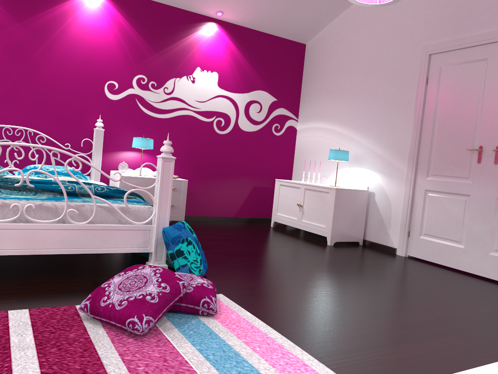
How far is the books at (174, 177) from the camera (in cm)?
481.7
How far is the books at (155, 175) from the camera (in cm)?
480.2
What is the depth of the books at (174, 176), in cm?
480.9
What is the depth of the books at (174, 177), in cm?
480.8
